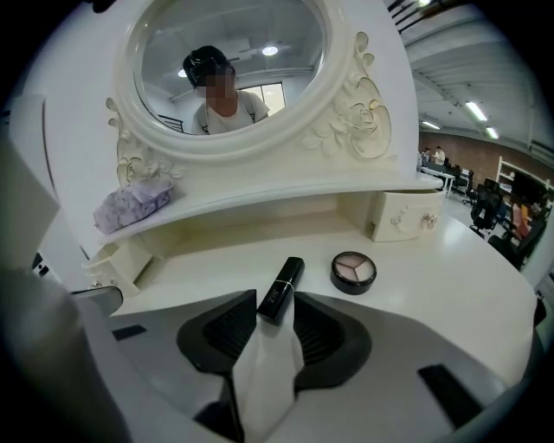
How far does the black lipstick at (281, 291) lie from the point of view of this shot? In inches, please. 4.7 in.
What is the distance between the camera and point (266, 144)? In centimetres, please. 20.5 cm.
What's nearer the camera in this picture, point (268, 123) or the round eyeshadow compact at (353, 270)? The round eyeshadow compact at (353, 270).
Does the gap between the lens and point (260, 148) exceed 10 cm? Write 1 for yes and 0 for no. 1
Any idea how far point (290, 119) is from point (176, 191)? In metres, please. 0.269 m.
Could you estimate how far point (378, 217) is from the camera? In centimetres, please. 15.4 cm.
